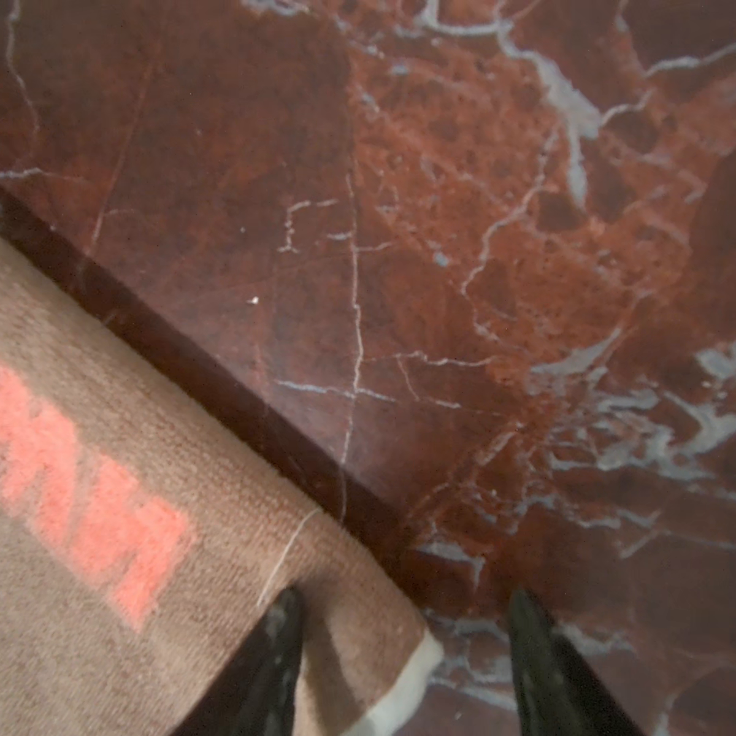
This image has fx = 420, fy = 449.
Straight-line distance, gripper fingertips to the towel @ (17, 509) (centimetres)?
approximately 10.1 cm
